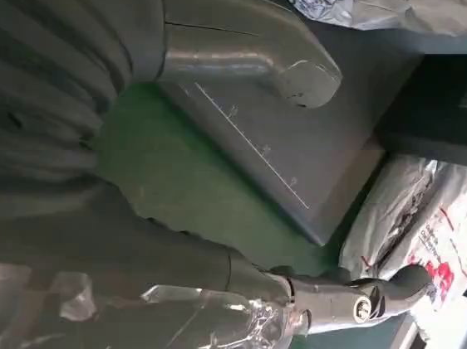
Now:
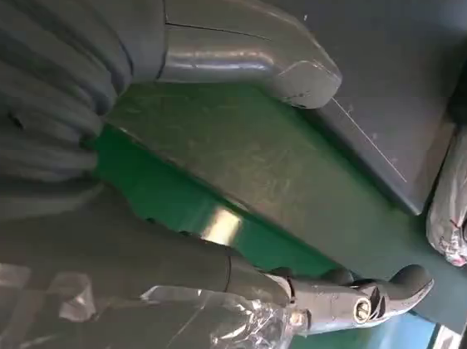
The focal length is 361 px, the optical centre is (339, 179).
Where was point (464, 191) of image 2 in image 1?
[382, 225]
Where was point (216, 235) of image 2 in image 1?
hidden
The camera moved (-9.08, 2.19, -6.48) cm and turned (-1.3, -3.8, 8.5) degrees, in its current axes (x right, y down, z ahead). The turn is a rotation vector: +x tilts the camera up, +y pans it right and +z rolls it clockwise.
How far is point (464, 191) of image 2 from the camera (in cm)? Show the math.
In image 1: (382, 225)
Lens distortion: small
Corrected for the turn = (382, 225) rotated by (1.3, 3.8, -8.5) degrees = (412, 208)
Shift in x = 412 − 464 = -52 px
Pixels from centre = 412 − 339 = 73 px
Depth = (focal length × move right − pixels from centre × move ahead) ÷ shift = (361 × (-9.08) − 73 × (-6.48)) ÷ (-52) = (-3277.88 − (-473.04)) ÷ (-52) = -2804.84 ÷ (-52) = 53.9 cm
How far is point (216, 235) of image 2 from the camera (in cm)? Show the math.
In image 1: hidden, so can't triangulate
Depth by eye ≈ 35.7 cm
